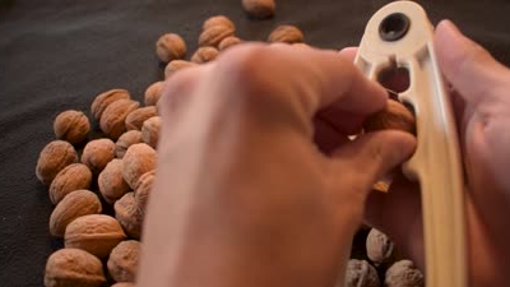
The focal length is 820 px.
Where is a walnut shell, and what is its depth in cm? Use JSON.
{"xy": [94, 234], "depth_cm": 51.8}
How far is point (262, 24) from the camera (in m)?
0.690
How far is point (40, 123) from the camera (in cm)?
62.7
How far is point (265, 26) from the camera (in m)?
0.687
